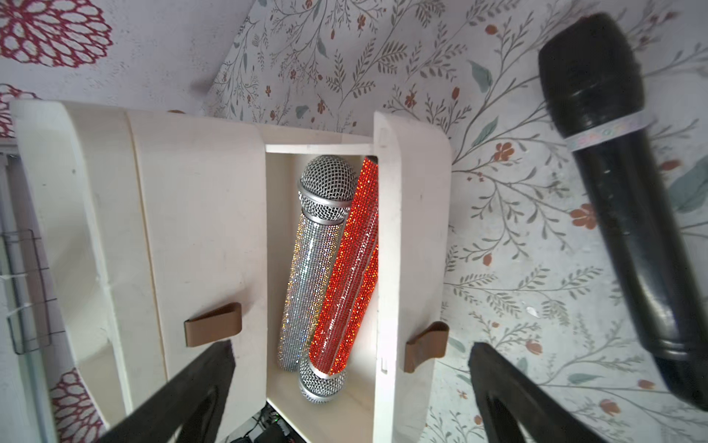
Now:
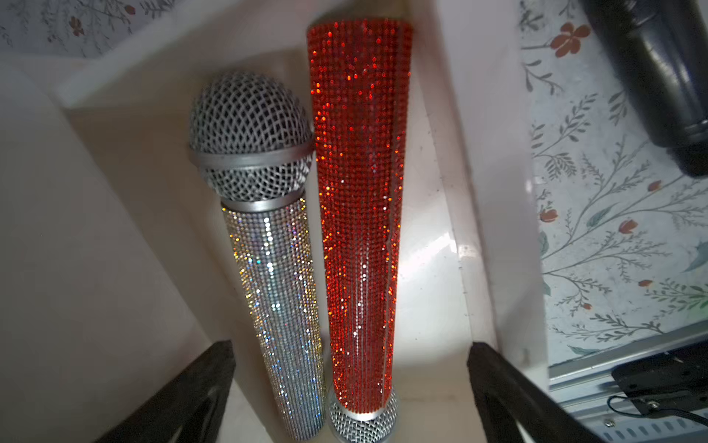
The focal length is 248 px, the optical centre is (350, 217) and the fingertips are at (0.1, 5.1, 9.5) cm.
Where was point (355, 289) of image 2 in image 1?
[343, 288]
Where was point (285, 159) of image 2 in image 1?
[335, 205]
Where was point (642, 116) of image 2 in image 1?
[631, 314]
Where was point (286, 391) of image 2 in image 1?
[287, 327]
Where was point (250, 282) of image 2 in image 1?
[297, 252]
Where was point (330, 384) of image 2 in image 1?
[308, 345]
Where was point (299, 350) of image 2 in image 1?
[304, 306]
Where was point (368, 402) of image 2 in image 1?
[325, 367]
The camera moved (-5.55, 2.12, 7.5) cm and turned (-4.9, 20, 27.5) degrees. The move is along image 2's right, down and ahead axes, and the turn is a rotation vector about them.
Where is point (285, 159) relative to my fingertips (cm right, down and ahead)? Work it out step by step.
Match in image 1: (335, 205)
Lens distortion: small
Corrected for the turn = (335, 205) rotated by (4.9, -20, -27.5) degrees = (236, 213)
Shift in y = 213 - 159 = 54 px
Pixels from centre = 213 - 217 = -4 px
Depth = (focal length × move down - pixels from centre × move ahead) / shift = (248 × 2.12 - (-4) × 7.5) / 54 = (525.76 - (-30)) / 54 = 555.76 / 54 = 10.3 cm
Right of the camera ≈ -2.7 cm
Down from the camera ≈ -2.2 cm
Offset = (right, down, depth) - fingertips = (-2.7, -2.2, 10.3) - (0.1, 5.1, 9.5) = (-2.8, -7.3, 0.8) cm
Between the fingers? no
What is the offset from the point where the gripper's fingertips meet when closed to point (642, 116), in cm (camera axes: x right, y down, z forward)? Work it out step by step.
Match in image 1: (631, 314)
Lens distortion: small
Corrected for the turn = (631, 314) rotated by (4.9, -20, -27.5) degrees = (490, 184)
Shift in x = 490 - 642 = -152 px
Pixels from centre = 490 - 350 = 140 px
Depth = (focal length × move right - pixels from centre × move ahead) / shift = (248 × (-5.55) - 140 × 7.5) / (-152) = (-1376.4 - 1050) / (-152) = -2426.4 / (-152) = 16.0 cm
Right of the camera ≈ 18.9 cm
Down from the camera ≈ -6.1 cm
Offset = (right, down, depth) - fingertips = (18.9, -6.1, 16.0) - (0.1, 5.1, 9.5) = (18.8, -11.2, 6.5) cm
Between the fingers? no
